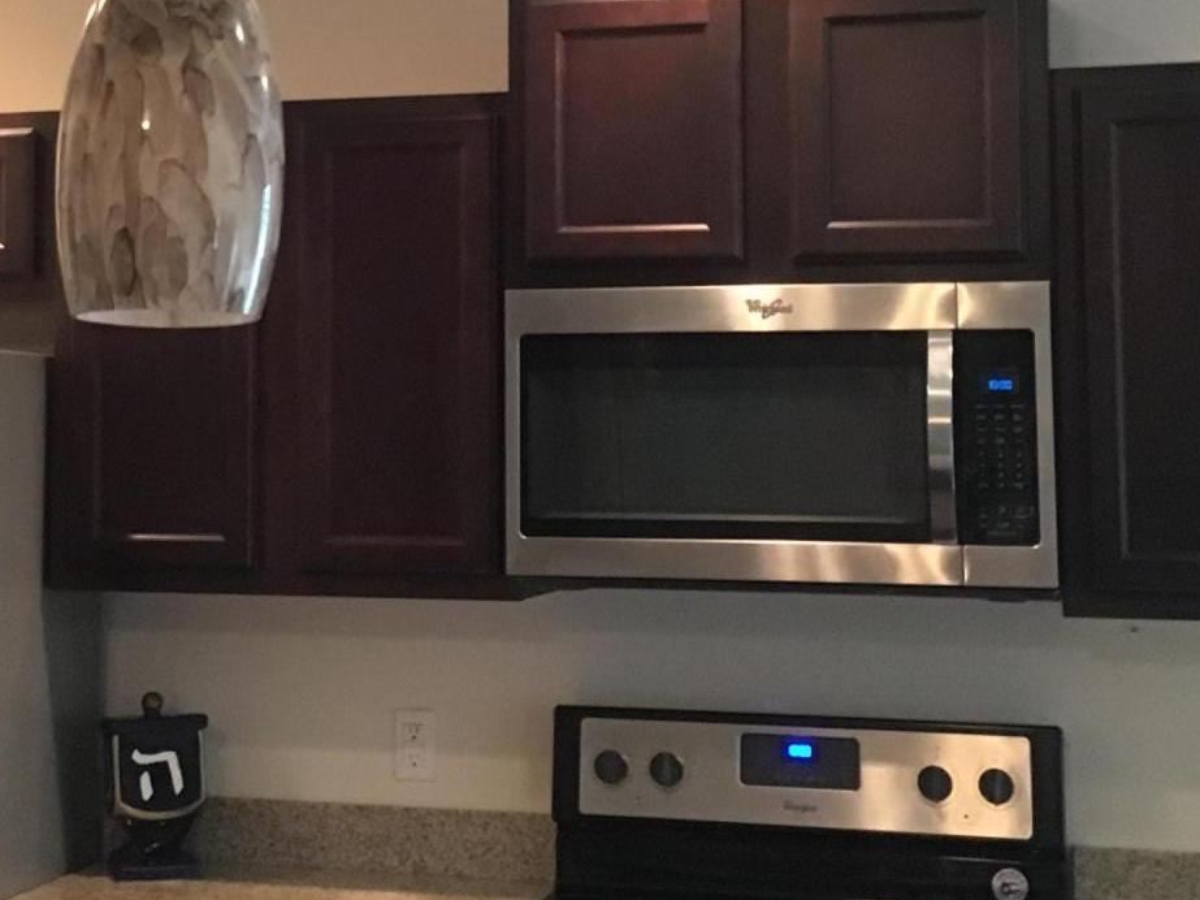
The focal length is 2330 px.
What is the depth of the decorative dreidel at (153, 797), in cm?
375.8
